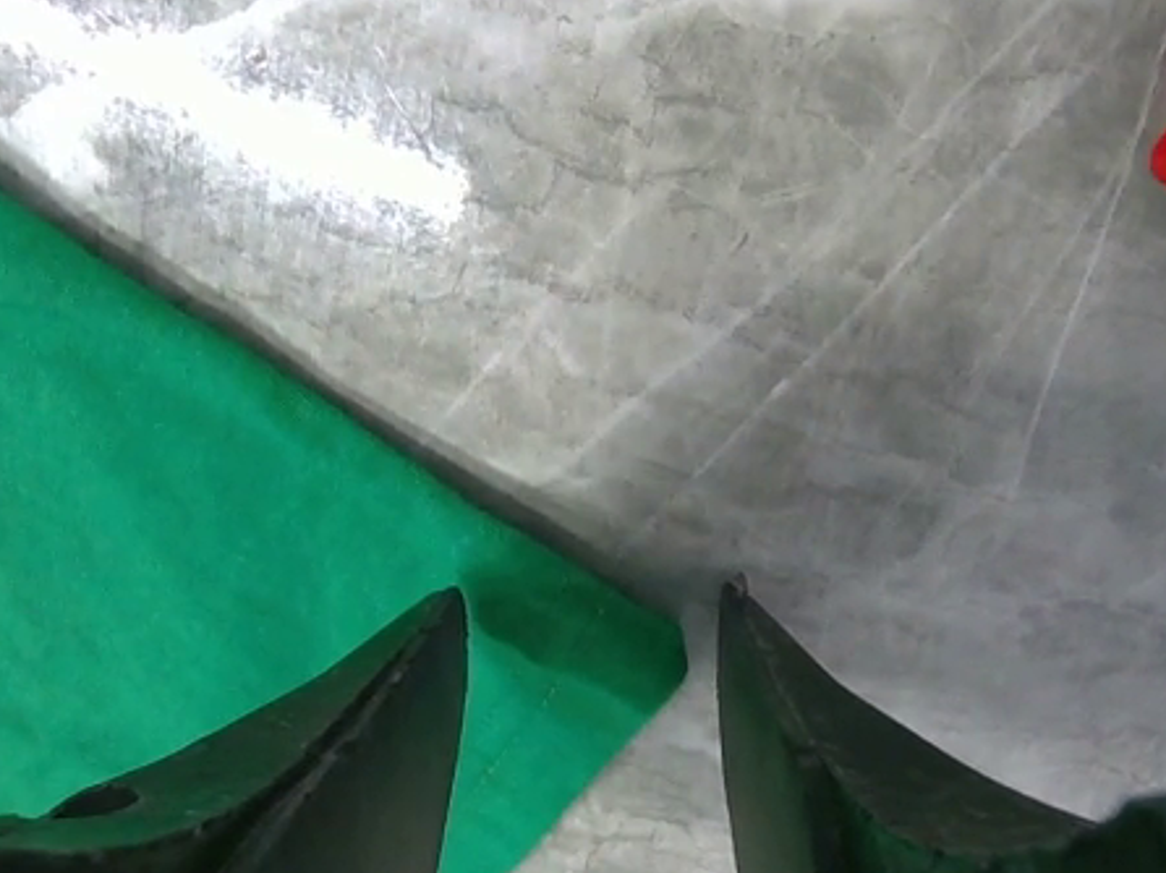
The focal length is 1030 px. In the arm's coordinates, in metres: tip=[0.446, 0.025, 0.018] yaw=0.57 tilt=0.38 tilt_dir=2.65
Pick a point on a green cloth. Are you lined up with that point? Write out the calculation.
Green cloth: pixel (71, 531)
Going straight down, the gripper lands at: (593, 602)
Gap right in the picture ≈ -0.087 m
Gap up in the picture ≈ 0.001 m
Picture right, in the arm's axes = (cos(yaw), sin(yaw)) = (cos(0.57), sin(0.57)) = (0.842, 0.540)
Picture up, in the arm's axes = (-sin(yaw), cos(yaw)) = (-0.540, 0.842)
Move = gap right * picture right + gap up * picture up = -0.087 * (0.842, 0.540) + 0.001 * (-0.540, 0.842) = (-0.074, -0.046) m
New position = tip + move = (0.446, 0.025) + (-0.074, -0.046) = (0.372, -0.021) m
Distance to move = sqrt((-0.074)^2 + (-0.046)^2) = 0.087 m
Lined up (within 0.02 m)? 0.087 >= 0.02, so no
